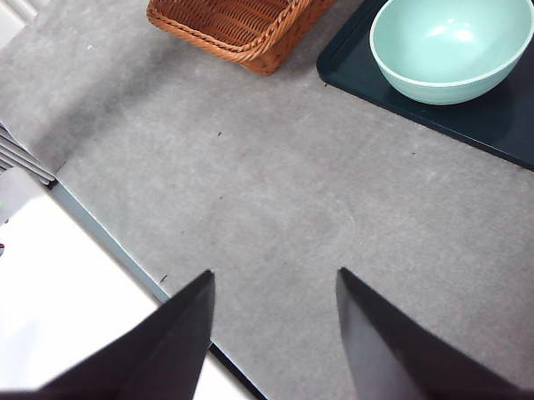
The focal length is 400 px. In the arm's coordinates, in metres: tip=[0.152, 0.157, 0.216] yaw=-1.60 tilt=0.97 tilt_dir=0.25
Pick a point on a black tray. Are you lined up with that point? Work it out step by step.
Black tray: pixel (506, 121)
Going straight down, the gripper lands at: (376, 364)
Error right in the image: about 0.126 m
Error up in the image: about 0.176 m
Image right, in the arm's axes = (cos(yaw), sin(yaw)) = (cos(-1.60), sin(-1.60)) = (-0.029, -1.000)
Image up, in the arm's axes = (-sin(yaw), cos(yaw)) = (1.000, -0.029)
Move = error right * image right + error up * image up = 0.126 * (-0.029, -1.000) + 0.176 * (1.000, -0.029) = (0.172, -0.131) m
Goal = tip + move = (0.152, 0.157) + (0.172, -0.131) = (0.324, 0.026) m
Length of the move = sqrt(0.172^2 + (-0.131)^2) = 0.216 m
Lined up (within 0.02 m)? 0.216 >= 0.02, so no
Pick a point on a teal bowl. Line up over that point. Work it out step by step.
Teal bowl: pixel (450, 34)
Going straight down, the gripper lands at: (376, 364)
Error right in the image: about 0.104 m
Error up in the image: about 0.273 m
Image right, in the arm's axes = (cos(yaw), sin(yaw)) = (cos(-1.60), sin(-1.60)) = (-0.029, -1.000)
Image up, in the arm's axes = (-sin(yaw), cos(yaw)) = (1.000, -0.029)
Move = error right * image right + error up * image up = 0.104 * (-0.029, -1.000) + 0.273 * (1.000, -0.029) = (0.270, -0.112) m
Goal = tip + move = (0.152, 0.157) + (0.270, -0.112) = (0.422, 0.045) m
Length of the move = sqrt(0.270^2 + (-0.112)^2) = 0.292 m
Lined up to begin with (within 0.02 m)? 0.292 >= 0.02, so no
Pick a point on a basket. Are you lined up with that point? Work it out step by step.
Basket: pixel (237, 17)
Going straight down, the gripper lands at: (376, 364)
Error right in the image: about -0.111 m
Error up in the image: about 0.387 m
Image right, in the arm's axes = (cos(yaw), sin(yaw)) = (cos(-1.60), sin(-1.60)) = (-0.029, -1.000)
Image up, in the arm's axes = (-sin(yaw), cos(yaw)) = (1.000, -0.029)
Move = error right * image right + error up * image up = -0.111 * (-0.029, -1.000) + 0.387 * (1.000, -0.029) = (0.390, 0.100) m
Goal = tip + move = (0.152, 0.157) + (0.390, 0.100) = (0.542, 0.257) m
Length of the move = sqrt(0.390^2 + 0.100^2) = 0.403 m
Lined up (within 0.02 m)? 0.403 >= 0.02, so no
